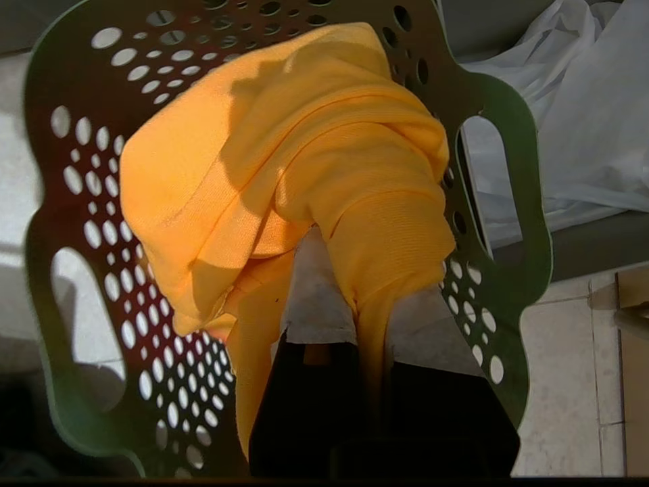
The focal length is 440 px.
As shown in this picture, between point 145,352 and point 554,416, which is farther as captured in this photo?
point 554,416

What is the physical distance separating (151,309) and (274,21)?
260mm

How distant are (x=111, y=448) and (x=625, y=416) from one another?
720 mm

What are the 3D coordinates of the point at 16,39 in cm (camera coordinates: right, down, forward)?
(-36.0, -23.8, 50.3)

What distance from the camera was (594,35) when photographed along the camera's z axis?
1.529 ft

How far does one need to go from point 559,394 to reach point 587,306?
0.14 m

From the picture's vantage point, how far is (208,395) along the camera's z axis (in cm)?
40.8

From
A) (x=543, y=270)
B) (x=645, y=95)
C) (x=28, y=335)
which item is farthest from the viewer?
(x=28, y=335)

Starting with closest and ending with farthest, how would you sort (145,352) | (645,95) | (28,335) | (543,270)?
(543,270), (145,352), (645,95), (28,335)

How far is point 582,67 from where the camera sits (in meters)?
0.46

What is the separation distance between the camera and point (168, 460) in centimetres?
31.5

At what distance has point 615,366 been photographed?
0.66 m

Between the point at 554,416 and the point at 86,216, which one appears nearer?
the point at 86,216

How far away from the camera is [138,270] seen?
349 mm

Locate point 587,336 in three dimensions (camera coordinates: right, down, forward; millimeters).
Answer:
(394, 139, 650)

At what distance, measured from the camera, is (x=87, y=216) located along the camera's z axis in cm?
29.7

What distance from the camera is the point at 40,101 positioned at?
0.892ft

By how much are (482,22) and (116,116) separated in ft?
1.30

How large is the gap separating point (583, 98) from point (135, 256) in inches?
17.84

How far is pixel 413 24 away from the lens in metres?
0.32

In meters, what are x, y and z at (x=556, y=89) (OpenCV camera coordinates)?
(0.247, -0.165, 0.465)

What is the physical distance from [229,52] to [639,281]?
1.983ft
